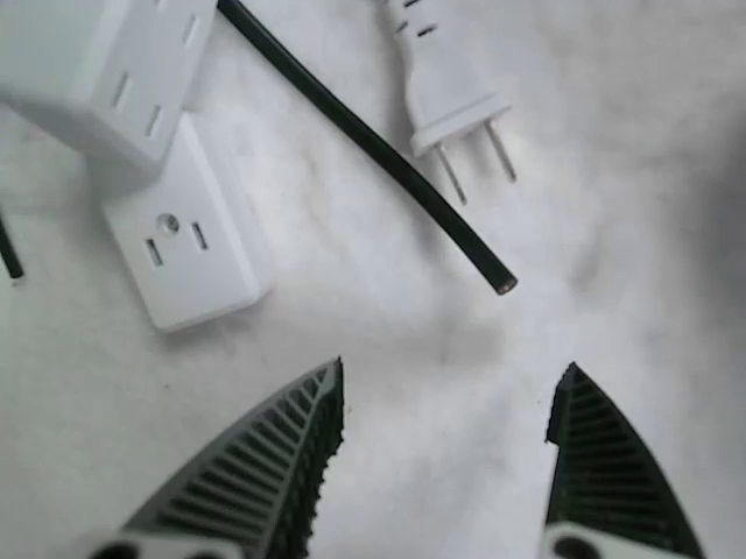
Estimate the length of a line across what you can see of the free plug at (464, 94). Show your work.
Physical size ≈ 2.3 cm
Opposite edges: (406, 105), (497, 89)
Apparent size = sqrt((497 - 406)^2 + (105 - 89)^2) = 92 px
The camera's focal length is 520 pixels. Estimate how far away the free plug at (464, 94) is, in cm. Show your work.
Depth = focal length * physical size / apparent size = 520 * 2.3 / 92 = 13.0 cm
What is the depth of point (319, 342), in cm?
14.7
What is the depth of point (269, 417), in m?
0.103
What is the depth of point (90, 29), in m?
0.091
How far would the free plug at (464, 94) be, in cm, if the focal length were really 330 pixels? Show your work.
Depth = focal length * physical size / apparent size = 330 * 2.3 / 92 = 8.2 cm
